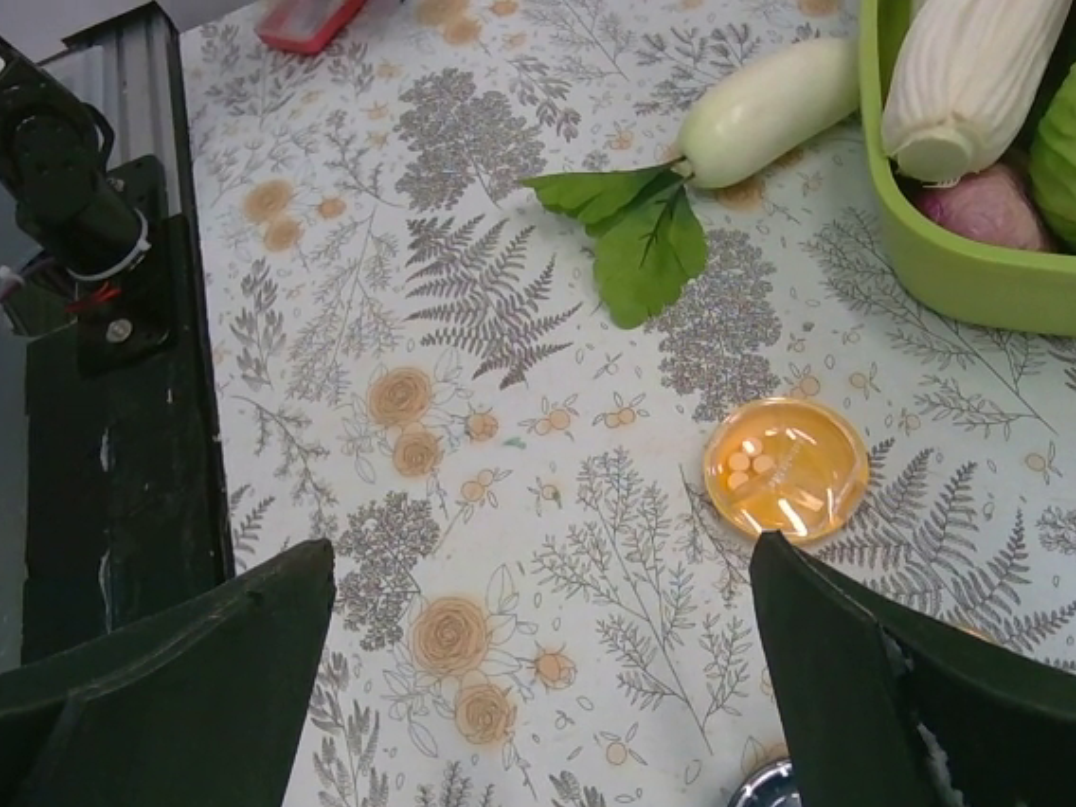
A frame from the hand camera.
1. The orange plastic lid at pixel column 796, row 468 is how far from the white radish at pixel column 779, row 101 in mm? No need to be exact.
209 millimetres
